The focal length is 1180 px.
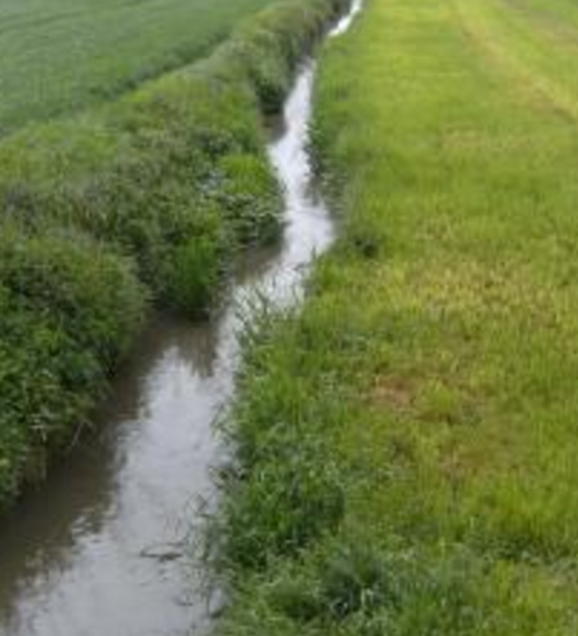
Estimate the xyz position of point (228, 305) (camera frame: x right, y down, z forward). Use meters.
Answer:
(-0.58, -0.12, 11.44)

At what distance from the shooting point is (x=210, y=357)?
403 inches

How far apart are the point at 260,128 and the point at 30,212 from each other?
860 cm

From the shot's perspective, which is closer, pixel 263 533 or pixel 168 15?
pixel 263 533

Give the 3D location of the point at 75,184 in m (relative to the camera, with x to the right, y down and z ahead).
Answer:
(-2.06, -1.29, 11.31)

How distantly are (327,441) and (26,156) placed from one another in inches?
248

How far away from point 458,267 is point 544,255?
2.71 feet

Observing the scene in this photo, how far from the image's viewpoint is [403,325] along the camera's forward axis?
925 centimetres

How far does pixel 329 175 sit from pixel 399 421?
26.9 feet

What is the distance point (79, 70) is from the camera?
21181 millimetres

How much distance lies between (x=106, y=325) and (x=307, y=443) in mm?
2889

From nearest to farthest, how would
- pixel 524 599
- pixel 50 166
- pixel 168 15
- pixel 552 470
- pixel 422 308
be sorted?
pixel 524 599
pixel 552 470
pixel 422 308
pixel 50 166
pixel 168 15

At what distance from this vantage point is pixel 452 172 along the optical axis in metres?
14.1

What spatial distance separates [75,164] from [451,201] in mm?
4041

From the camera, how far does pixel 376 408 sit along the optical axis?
774 centimetres

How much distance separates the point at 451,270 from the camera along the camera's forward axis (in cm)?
1053

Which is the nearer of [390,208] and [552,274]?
[552,274]

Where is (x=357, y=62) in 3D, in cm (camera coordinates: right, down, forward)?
(144, -536, 2462)

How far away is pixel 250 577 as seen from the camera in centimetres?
585

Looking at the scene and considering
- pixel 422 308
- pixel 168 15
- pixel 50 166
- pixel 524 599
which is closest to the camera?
pixel 524 599

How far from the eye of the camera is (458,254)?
1097cm

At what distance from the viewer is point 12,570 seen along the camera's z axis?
691 centimetres

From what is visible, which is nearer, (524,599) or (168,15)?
(524,599)
